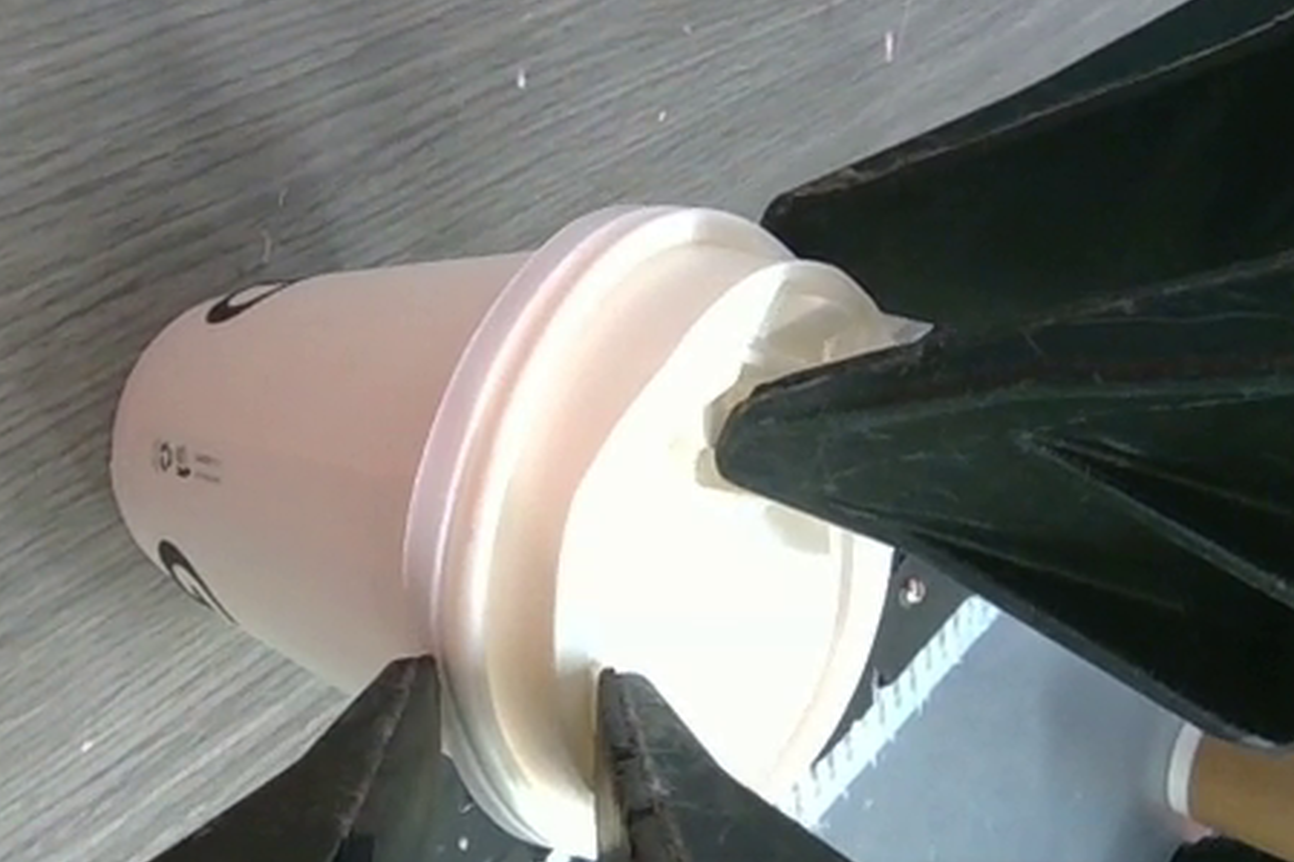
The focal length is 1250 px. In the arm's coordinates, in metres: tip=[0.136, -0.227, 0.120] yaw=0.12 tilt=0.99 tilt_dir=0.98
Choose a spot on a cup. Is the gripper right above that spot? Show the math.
Cup: at (416, 474)
Going straight down, the gripper lands at: (317, 622)
Gap right in the picture ≈ -0.005 m, ignoring height (the point only appears right of the landing spot because of the viewpoint)
Gap up in the picture ≈ 0.024 m
Picture right, in the arm's axes = (cos(yaw), sin(yaw)) = (cos(0.12), sin(0.12)) = (0.993, 0.120)
Picture up, in the arm's axes = (-sin(yaw), cos(yaw)) = (-0.120, 0.993)
Move = gap right * picture right + gap up * picture up = -0.005 * (0.993, 0.120) + 0.024 * (-0.120, 0.993) = (-0.008, 0.023) m
Target = tip + move = (0.136, -0.227) + (-0.008, 0.023) = (0.128, -0.204) m
Distance to move = sqrt((-0.008)^2 + 0.023^2) = 0.024 m
Lined up (within 0.02 m)? 0.024 >= 0.02, so no
